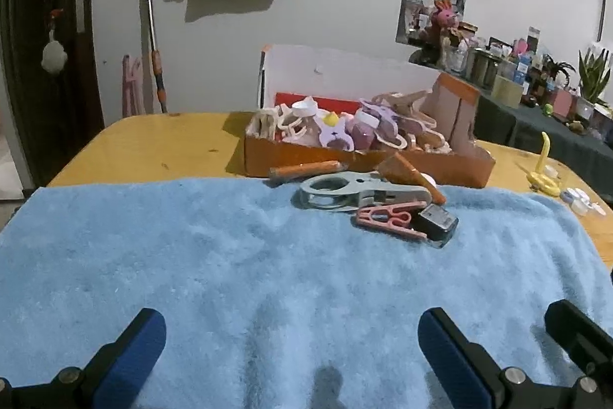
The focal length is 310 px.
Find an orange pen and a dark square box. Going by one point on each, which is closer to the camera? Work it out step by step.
Orange pen: pixel (306, 170), depth ≈ 27.2 cm
Dark square box: pixel (438, 223), depth ≈ 23.6 cm
Depths: 23.6 < 27.2
Closer to the camera: dark square box
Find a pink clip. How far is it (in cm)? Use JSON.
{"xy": [388, 218], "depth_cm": 25.0}
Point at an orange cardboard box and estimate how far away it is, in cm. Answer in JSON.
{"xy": [348, 158], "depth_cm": 27.6}
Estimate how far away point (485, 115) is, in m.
0.673
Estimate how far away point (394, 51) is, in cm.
106.2
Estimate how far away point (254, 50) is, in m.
1.060
